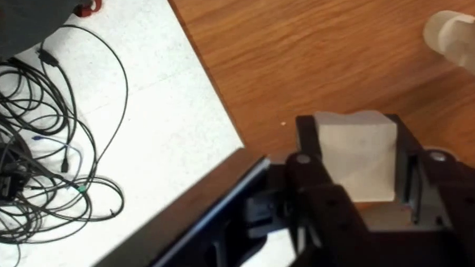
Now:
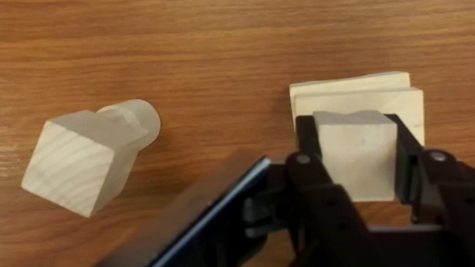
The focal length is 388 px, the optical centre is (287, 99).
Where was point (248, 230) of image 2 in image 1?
on the gripper
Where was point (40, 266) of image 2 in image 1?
hidden
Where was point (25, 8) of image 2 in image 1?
out of view
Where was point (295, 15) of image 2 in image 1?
out of view
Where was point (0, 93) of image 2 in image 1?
[324, 51]
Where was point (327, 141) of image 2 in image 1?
moved
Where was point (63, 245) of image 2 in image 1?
hidden
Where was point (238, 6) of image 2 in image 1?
out of view
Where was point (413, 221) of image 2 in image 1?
on the gripper
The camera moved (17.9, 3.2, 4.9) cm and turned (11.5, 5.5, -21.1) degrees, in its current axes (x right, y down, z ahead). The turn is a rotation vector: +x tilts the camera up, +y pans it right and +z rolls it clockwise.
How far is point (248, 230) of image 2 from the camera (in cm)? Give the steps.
Same point in image 1: it moves with the camera, so can't triangulate
Estimated depth ~ 12.0 cm
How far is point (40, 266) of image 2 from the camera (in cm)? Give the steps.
Same point in image 1: hidden, so can't triangulate
Estimated depth ~ 25.6 cm
